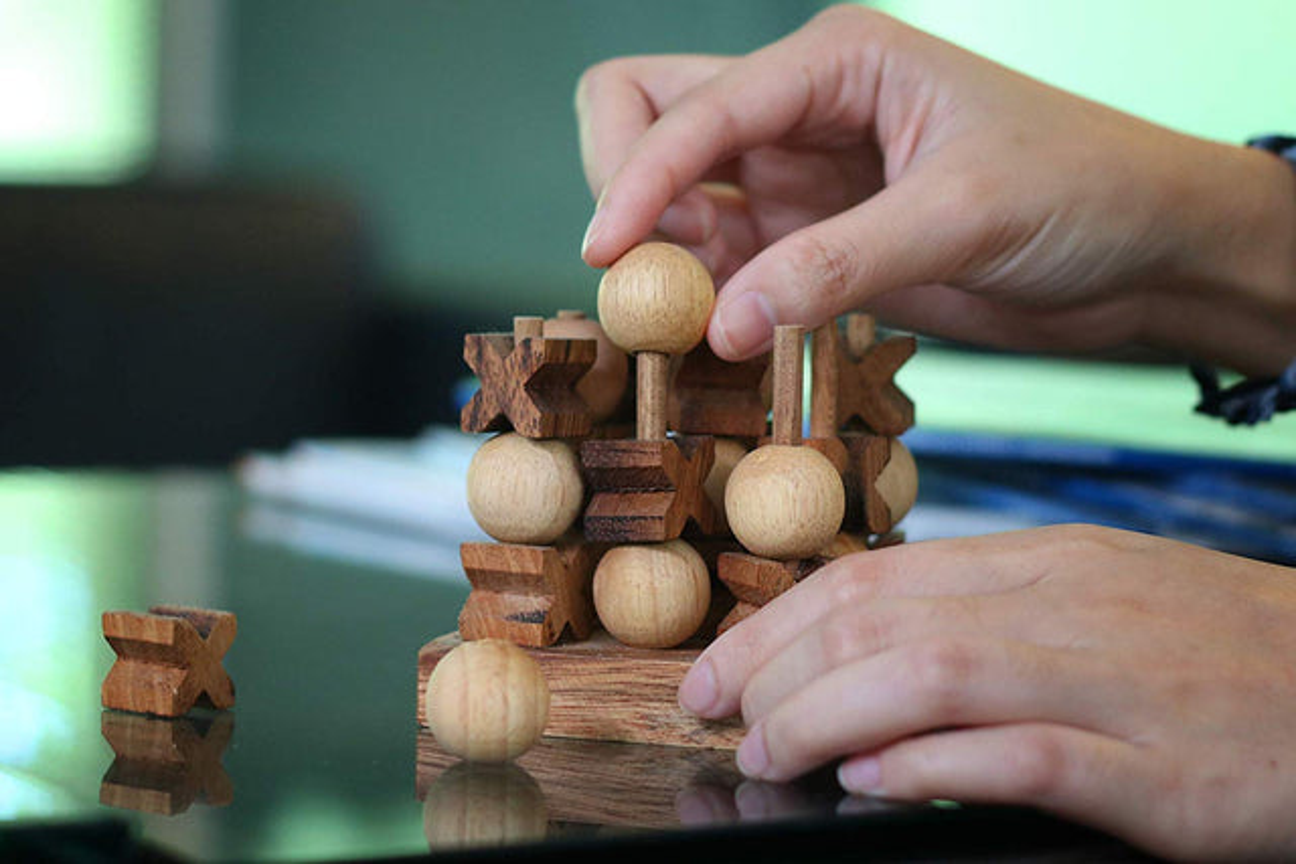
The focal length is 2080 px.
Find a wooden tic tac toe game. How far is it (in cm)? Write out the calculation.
Location: (655, 502)
Endpoints: (436, 733), (849, 316)
Apparent size = sqrt((849 - 436)^2 + (733 - 316)^2) = 587 px
True size: about 12.5 cm
Depth = focal length * true size / apparent size = 2080 * 12.5 / 587 = 44.3 cm
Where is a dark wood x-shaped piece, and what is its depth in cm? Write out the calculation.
Location: (646, 488)
Endpoints: (590, 500), (705, 478)
Apparent size = sqrt((705 - 590)^2 + (500 - 478)^2) = 117 px
True size: about 2.5 cm
Depth = focal length * true size / apparent size = 2080 * 2.5 / 117 = 44.4 cm
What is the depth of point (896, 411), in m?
0.491
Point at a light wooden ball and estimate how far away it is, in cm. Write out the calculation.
Location: (487, 701)
Endpoints: (426, 701), (547, 703)
Apparent size = sqrt((547 - 426)^2 + (703 - 701)^2) = 121 px
True size: about 2.3 cm
Depth = focal length * true size / apparent size = 2080 * 2.3 / 121 = 39.5 cm
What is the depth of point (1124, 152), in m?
0.594
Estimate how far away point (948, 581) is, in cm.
41.6
